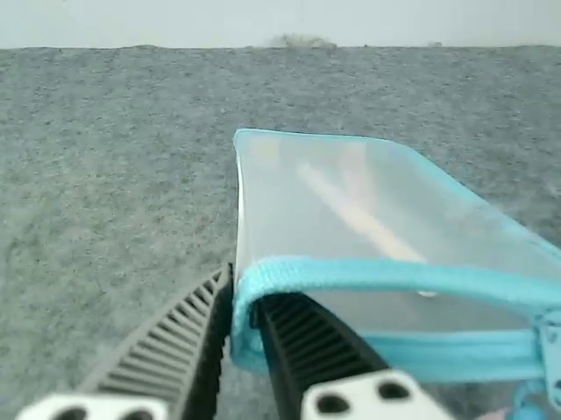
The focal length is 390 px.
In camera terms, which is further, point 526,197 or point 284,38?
point 284,38

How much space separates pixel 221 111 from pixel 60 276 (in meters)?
0.18

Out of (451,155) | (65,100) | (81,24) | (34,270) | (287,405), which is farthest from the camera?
(81,24)

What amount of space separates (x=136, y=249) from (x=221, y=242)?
0.05 m

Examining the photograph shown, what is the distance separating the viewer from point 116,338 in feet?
0.67

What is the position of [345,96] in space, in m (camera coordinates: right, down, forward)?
(0.061, -0.104, 0.360)

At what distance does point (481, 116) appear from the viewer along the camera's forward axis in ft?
1.13

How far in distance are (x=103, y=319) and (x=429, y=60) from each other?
0.38 metres

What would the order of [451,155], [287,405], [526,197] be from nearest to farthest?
[287,405] < [526,197] < [451,155]

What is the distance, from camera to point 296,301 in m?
0.11

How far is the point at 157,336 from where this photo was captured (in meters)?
0.10

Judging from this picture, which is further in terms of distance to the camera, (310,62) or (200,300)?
(310,62)

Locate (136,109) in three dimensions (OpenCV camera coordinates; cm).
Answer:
(-12.2, -8.6, 33.9)

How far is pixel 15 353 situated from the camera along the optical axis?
0.20 meters

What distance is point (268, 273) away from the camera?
11.3 cm

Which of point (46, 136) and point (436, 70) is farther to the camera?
point (436, 70)

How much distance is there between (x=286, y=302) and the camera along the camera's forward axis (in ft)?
0.37

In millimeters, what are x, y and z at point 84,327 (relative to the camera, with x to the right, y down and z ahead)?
(-102, 62, 208)

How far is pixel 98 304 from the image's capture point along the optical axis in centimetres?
21.7

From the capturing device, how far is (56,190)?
27.5cm

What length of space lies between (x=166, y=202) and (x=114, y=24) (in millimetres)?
234

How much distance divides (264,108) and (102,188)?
15.0 centimetres

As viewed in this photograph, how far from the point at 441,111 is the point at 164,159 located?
0.785 feet
